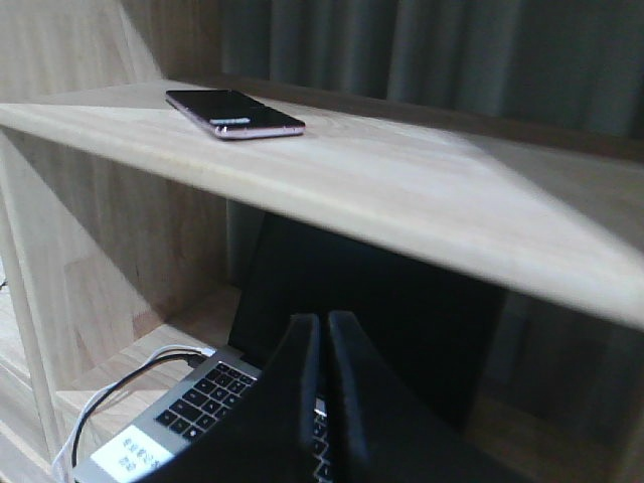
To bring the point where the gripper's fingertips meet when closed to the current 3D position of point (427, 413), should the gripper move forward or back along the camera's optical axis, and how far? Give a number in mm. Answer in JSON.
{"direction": "back", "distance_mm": 44}

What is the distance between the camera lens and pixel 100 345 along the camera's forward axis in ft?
1.912

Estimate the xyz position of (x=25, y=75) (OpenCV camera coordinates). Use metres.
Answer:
(-0.262, -0.132, 0.442)

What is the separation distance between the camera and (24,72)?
1.446 ft

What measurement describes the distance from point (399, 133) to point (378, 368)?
1.212 feet

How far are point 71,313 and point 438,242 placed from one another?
1.474ft

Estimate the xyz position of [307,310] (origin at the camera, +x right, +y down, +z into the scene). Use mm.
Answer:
(-17, 90, 527)

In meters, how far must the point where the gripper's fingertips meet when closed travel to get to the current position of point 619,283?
0.152

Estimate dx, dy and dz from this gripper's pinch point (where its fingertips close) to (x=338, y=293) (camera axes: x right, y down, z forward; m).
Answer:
(0.017, 0.045, 0.433)

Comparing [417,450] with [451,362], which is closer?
[417,450]

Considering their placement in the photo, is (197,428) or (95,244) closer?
(197,428)

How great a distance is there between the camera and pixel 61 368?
546mm

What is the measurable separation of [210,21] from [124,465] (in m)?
0.505

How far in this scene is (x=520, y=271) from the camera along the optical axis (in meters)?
0.228

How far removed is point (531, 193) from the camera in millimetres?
307

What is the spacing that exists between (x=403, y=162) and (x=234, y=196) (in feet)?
0.398

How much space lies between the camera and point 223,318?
69.4 centimetres

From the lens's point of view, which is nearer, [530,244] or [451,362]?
[530,244]

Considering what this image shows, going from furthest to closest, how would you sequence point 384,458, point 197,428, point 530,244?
1. point 197,428
2. point 530,244
3. point 384,458

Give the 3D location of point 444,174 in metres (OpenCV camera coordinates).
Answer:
(0.080, -0.034, 0.331)

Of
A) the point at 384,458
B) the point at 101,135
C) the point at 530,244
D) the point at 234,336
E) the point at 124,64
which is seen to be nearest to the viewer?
the point at 384,458

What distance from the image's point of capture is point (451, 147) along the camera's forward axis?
407mm

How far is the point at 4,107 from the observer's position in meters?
0.418

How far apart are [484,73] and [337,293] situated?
29.7cm

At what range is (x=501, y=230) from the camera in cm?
25.0

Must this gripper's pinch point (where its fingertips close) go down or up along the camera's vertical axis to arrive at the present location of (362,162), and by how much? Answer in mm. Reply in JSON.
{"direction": "up", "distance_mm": 73}

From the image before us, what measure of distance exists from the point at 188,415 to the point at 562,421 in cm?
43.0
